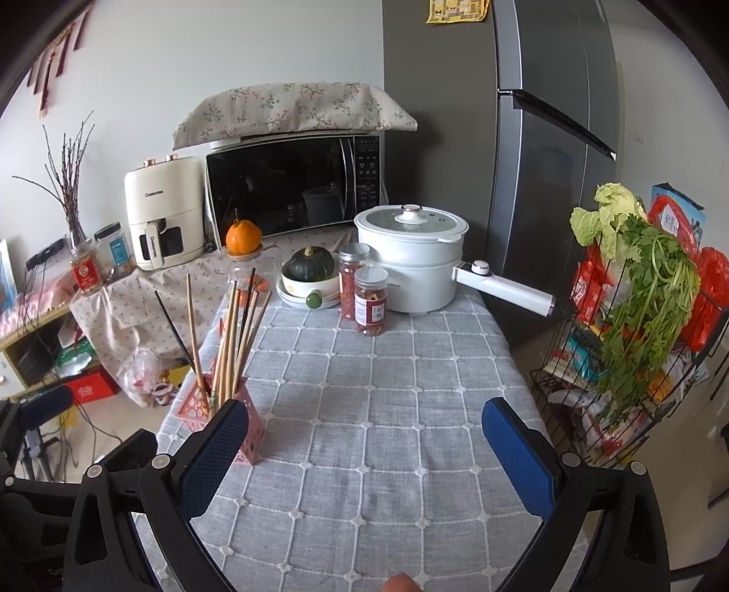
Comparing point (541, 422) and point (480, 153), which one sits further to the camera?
point (480, 153)

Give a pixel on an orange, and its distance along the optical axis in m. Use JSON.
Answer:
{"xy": [243, 237], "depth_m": 0.518}

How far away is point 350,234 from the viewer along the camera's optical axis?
79.7 cm

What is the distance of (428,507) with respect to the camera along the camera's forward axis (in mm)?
266

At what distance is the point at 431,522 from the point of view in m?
0.249

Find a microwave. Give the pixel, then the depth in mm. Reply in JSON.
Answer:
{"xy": [291, 186], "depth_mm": 620}

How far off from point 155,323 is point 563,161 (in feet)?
4.038

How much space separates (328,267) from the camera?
585mm

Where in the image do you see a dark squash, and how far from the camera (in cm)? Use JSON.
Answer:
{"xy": [310, 269], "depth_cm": 56.7}

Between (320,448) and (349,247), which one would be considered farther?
(349,247)

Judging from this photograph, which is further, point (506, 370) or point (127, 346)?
point (127, 346)

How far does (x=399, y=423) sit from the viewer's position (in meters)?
0.372

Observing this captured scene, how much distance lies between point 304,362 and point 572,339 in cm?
50.2

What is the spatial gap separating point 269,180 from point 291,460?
0.593 meters

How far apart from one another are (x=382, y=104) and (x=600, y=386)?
741 mm

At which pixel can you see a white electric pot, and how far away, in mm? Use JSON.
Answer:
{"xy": [410, 259], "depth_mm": 491}

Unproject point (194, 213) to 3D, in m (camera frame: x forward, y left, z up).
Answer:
(0.608, 0.460, 0.287)

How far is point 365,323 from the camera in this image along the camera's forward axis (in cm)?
51.0

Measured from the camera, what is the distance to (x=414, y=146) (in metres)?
0.772

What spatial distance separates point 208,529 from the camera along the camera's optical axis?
22.4 cm

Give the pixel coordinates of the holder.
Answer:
(254, 430)

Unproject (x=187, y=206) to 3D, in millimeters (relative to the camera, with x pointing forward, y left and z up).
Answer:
(579, 467, 296)
